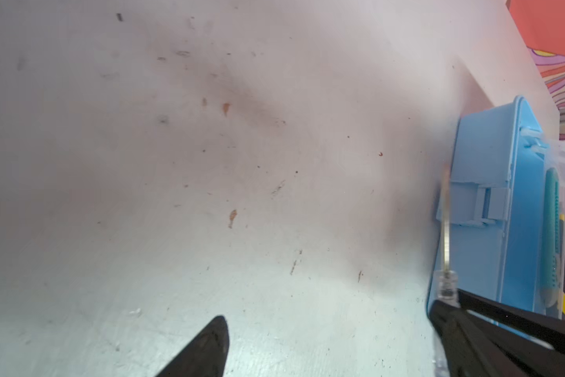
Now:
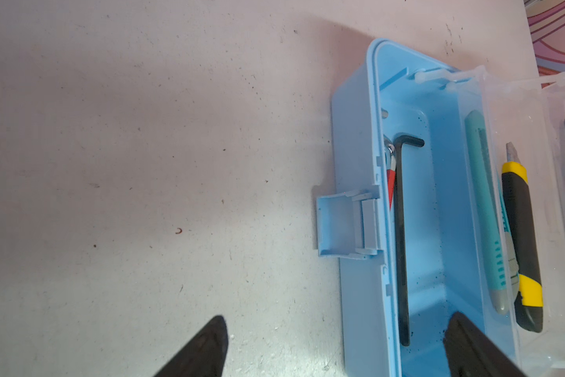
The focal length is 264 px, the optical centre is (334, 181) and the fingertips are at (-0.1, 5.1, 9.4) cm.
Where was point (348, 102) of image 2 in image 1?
[481, 126]
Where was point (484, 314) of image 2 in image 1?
[534, 303]
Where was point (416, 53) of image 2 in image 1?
[534, 114]
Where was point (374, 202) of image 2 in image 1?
[505, 189]
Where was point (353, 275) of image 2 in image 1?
[465, 237]
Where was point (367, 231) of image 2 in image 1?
[491, 207]
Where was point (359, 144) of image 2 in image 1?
[490, 154]
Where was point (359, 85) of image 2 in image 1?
[501, 118]
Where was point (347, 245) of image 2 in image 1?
[464, 215]
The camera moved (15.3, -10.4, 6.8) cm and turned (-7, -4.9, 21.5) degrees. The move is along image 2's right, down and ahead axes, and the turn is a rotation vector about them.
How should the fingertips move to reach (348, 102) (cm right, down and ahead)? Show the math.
Same point in image 1: (481, 126)
Lens distortion: small
Corrected for the turn = (481, 126) rotated by (7, 4.9, -21.5) degrees = (479, 28)
Disparity in x = 479 - 348 = 131 px
Pixels from centre = 479 - 334 = 145 px
Depth = (focal length * move right - pixels from centre * move ahead) / disparity = (264 * 15.3 - 145 * 6.8) / 131 = (4039.2 - 986) / 131 = 3053.2 / 131 = 23.3 cm
Right of the camera ≈ 1.2 cm
Down from the camera ≈ -6.6 cm
From the fingertips = (right, down, depth) - fingertips = (1.2, -6.6, 23.3) - (-0.1, 5.1, 9.4) = (1.3, -11.7, 13.9) cm
Would the fingertips close on that exact spot? no
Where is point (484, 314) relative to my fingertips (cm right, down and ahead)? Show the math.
Same point in image 1: (534, 303)
Lens distortion: small
Corrected for the turn = (534, 303) rotated by (7, 4.9, -21.5) degrees = (592, 186)
Disparity in y = 186 - 314 = -128 px
Pixels from centre = 186 - 181 = 5 px
Depth = (focal length * move down - pixels from centre * move ahead) / disparity = (264 * (-10.4) - 5 * 6.8) / (-128) = (-2745.6 - 34) / (-128) = -2779.6 / (-128) = 21.7 cm
Right of the camera ≈ 12.3 cm
Down from the camera ≈ 10.2 cm
From the fingertips = (right, down, depth) - fingertips = (12.3, 10.2, 21.7) - (-0.1, 5.1, 9.4) = (12.4, 5.1, 12.3) cm
Would the fingertips close on that exact spot? no
